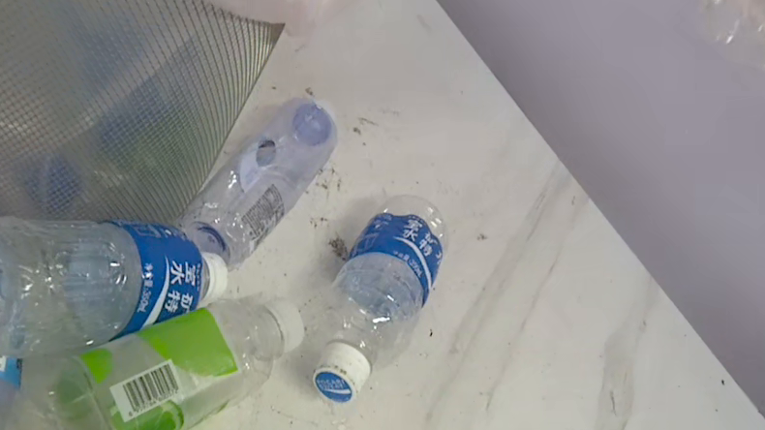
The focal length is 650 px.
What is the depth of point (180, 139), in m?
0.353
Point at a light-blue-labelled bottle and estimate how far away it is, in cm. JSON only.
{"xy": [384, 279], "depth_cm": 43.9}
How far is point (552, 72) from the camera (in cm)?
79.3
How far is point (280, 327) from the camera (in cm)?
39.5
